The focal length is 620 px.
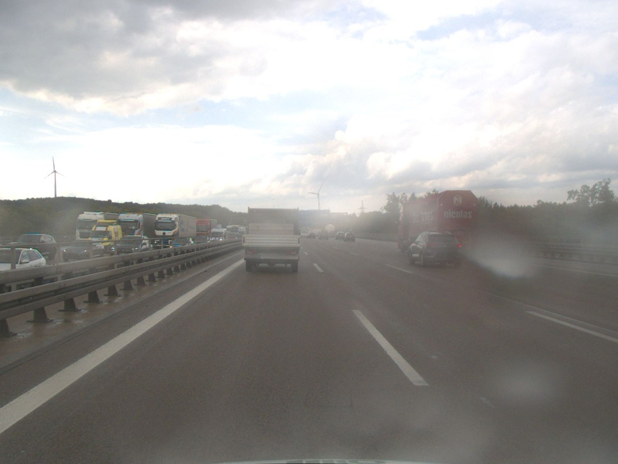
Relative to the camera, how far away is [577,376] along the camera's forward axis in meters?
6.52

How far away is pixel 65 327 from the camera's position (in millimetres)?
8962

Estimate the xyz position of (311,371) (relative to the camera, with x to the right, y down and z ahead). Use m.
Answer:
(0.02, 1.40, 6.60)

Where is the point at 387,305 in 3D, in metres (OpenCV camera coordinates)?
(1.61, 1.42, 12.78)

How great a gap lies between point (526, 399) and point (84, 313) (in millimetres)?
7551

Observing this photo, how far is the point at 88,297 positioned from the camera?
1251 centimetres

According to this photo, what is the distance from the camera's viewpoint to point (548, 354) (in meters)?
7.68

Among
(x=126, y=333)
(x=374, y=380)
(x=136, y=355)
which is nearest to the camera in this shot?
(x=374, y=380)

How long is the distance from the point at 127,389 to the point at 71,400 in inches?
21.3

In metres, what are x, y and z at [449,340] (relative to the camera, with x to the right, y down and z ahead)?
(1.95, 1.43, 8.68)

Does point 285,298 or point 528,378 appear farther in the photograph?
point 285,298

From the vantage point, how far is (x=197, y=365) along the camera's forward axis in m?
7.01

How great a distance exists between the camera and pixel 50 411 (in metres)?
5.15

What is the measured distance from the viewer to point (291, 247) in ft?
68.1

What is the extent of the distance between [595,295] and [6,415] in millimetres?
13666

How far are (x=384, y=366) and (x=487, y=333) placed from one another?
2817 millimetres

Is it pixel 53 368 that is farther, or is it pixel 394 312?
pixel 394 312

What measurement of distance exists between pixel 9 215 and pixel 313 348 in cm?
7611

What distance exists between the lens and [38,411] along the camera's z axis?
5.22 meters

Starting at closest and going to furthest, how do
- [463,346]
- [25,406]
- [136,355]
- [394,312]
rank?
[25,406]
[136,355]
[463,346]
[394,312]

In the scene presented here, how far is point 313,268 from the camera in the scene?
24.9 meters

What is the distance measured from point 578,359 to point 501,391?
2081 mm

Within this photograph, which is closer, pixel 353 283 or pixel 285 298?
pixel 285 298
